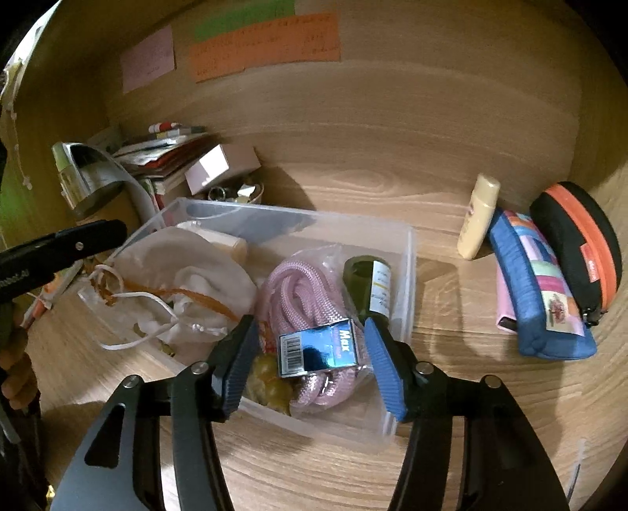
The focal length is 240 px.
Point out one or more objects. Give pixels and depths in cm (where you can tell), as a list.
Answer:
- dark green bottle (371,283): 17.4 cm
- blue staple box (318,348): 13.1 cm
- clear plastic container (408,252)
- cream tube (477,216): 21.4 cm
- blue pencil case (537,283)
- white drawstring bag (188,275): 14.7 cm

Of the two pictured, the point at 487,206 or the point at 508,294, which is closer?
the point at 508,294

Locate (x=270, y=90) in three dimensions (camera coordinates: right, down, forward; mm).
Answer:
(-48, -206, 238)

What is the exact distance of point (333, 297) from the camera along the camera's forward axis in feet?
0.530

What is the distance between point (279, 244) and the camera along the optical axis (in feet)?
0.785

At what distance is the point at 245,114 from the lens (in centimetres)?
26.7

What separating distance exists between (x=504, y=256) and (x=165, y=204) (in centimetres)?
39.2

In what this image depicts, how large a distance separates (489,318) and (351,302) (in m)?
0.155

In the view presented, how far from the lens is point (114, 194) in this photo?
223 millimetres

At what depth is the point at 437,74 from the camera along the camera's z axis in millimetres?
172

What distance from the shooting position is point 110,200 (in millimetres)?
214

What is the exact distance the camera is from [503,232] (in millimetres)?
196

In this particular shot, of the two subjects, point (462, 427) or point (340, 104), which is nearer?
point (462, 427)

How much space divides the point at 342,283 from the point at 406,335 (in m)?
0.069

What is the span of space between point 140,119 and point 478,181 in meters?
0.514

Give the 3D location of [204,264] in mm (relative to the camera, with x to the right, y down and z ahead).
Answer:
(-73, 2, 157)

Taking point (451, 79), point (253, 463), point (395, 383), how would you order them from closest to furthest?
point (395, 383) → point (253, 463) → point (451, 79)

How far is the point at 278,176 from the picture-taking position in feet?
1.036
